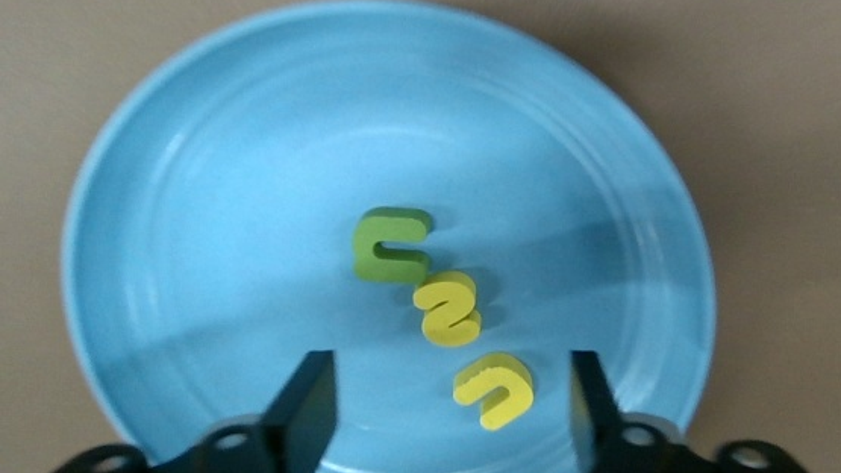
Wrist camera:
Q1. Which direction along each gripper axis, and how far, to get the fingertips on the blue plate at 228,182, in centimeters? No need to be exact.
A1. Left 8 cm, up 5 cm, forward 3 cm.

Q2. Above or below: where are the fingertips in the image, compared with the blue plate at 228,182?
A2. Below.

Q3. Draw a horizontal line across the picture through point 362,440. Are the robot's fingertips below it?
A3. No.

